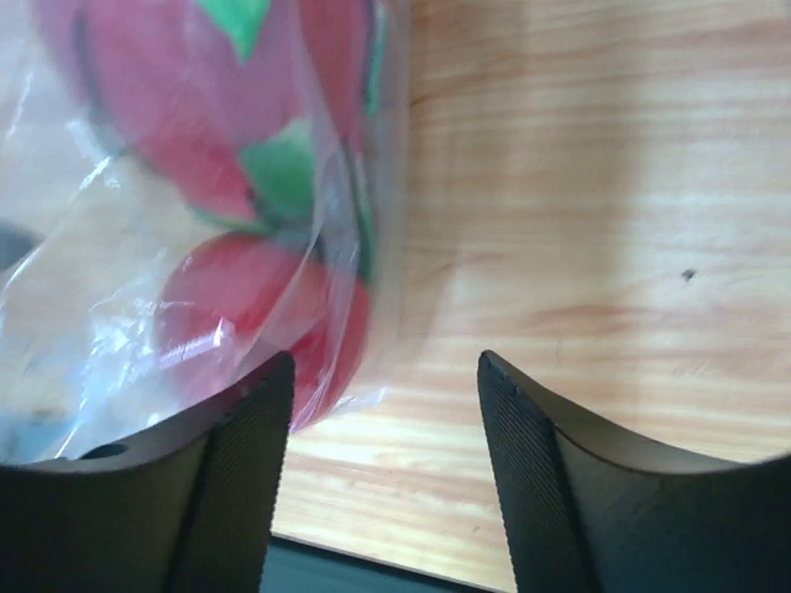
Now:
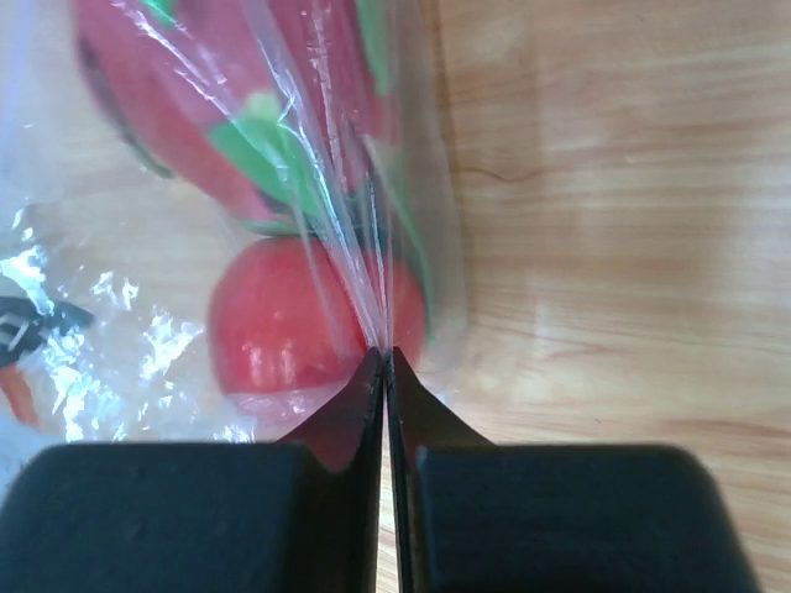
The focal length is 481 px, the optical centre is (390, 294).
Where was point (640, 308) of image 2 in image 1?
[512, 216]
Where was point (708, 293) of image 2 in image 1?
[564, 197]
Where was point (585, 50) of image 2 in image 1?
out of view
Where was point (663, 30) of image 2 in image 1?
out of view
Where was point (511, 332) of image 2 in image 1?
[406, 250]
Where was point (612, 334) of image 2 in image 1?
[491, 241]
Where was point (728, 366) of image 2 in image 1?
[581, 258]
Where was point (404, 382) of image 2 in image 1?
on the gripper
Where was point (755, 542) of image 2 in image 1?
[606, 403]
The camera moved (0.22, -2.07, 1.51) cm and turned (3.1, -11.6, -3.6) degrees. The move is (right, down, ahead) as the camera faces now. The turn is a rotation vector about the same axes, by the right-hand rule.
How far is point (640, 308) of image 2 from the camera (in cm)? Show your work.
Same point in image 1: (512, 216)
Lens distortion: small
Corrected for the turn = (512, 216) rotated by (-3.1, 11.6, 3.6) degrees = (626, 249)
Disparity in y = 249 − 308 = -59 px
Pixels from centre = 249 − 294 = -45 px
Depth = (focal length × move down − pixels from centre × move ahead) / disparity = (481 × (-2.07) − (-45) × 1.51) / (-59) = (-995.67 − (-67.95)) / (-59) = -927.72 / (-59) = 15.7 cm
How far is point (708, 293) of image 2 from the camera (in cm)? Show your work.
Same point in image 1: (564, 197)
Lens distortion: small
Corrected for the turn = (564, 197) rotated by (-3.1, 11.6, 3.6) degrees = (688, 231)
Disparity in y = 231 − 293 = -62 px
Pixels from centre = 231 − 294 = -63 px
Depth = (focal length × move down − pixels from centre × move ahead) / disparity = (481 × (-2.07) − (-63) × 1.51) / (-62) = (-995.67 − (-95.13)) / (-62) = -900.54 / (-62) = 14.5 cm
